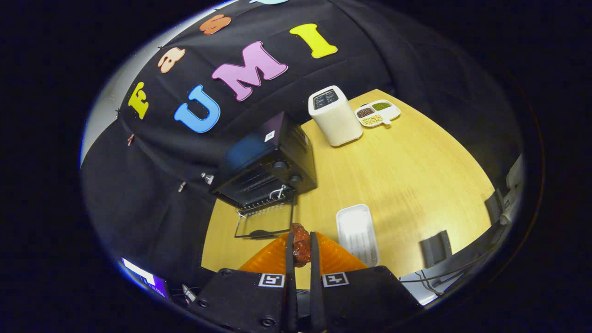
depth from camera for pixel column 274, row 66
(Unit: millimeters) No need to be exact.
635

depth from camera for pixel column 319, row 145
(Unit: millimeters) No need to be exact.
559

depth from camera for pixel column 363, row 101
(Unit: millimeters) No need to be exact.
603

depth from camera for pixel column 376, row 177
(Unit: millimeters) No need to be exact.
337

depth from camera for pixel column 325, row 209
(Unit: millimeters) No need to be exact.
370

